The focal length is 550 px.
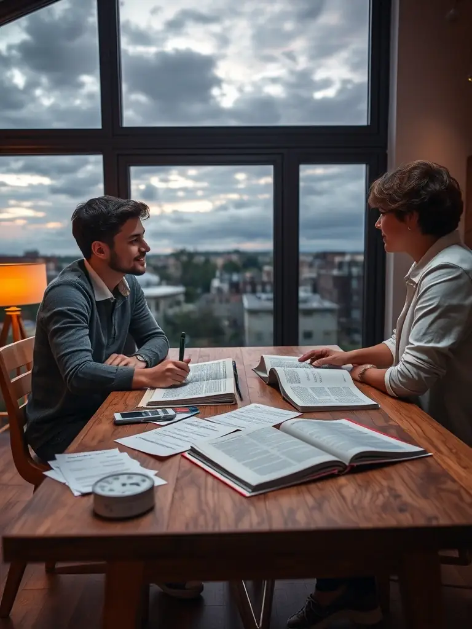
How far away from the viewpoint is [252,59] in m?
3.40

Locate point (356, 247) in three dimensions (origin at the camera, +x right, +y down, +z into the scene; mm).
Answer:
(770, -427, 3543)

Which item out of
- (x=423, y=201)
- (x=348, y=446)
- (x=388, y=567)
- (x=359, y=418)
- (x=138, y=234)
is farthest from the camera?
(x=138, y=234)

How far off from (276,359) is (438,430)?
2.53ft

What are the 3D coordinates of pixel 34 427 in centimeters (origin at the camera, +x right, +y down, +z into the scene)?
(-63, 36, 173)

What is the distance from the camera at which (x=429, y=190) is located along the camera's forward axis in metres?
1.63

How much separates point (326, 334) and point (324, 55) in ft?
5.71

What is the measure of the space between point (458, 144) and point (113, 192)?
2.09m

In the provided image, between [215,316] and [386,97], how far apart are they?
1715mm

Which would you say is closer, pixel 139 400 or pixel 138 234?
pixel 139 400

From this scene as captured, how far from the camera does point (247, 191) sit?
349 cm

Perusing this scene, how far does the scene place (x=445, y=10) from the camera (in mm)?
3174

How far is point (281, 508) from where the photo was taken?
2.88 ft

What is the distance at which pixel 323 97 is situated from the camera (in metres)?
3.43

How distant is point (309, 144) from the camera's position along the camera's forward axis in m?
3.39

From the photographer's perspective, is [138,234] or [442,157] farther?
[442,157]

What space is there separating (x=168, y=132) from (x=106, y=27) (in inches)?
27.6

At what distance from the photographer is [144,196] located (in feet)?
11.4

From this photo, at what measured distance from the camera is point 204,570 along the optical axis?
32.7 inches

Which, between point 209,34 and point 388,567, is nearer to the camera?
point 388,567

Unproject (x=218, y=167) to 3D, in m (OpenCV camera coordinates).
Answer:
(-0.11, -0.92, 3.47)

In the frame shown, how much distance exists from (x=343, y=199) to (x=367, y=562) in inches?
115

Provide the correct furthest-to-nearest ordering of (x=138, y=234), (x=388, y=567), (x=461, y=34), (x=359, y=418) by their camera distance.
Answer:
(x=461, y=34)
(x=138, y=234)
(x=359, y=418)
(x=388, y=567)
